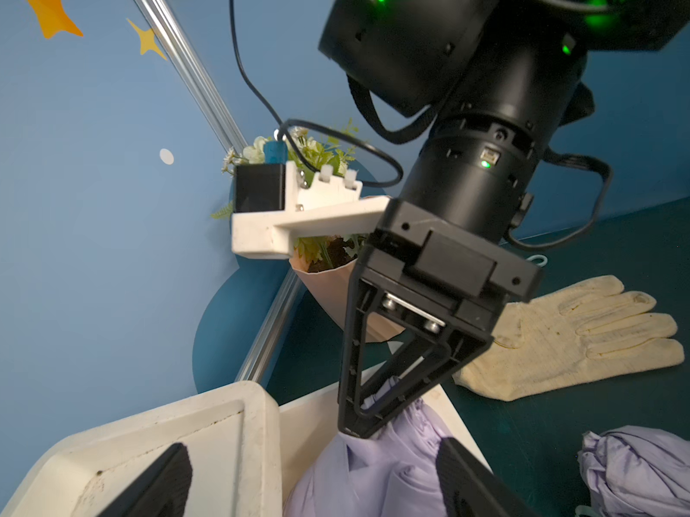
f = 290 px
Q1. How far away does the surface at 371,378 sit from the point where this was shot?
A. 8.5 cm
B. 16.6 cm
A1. B

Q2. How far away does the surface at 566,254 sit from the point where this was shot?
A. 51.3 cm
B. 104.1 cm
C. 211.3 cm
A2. A

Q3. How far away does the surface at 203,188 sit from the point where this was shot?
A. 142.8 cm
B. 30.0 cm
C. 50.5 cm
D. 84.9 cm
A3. C

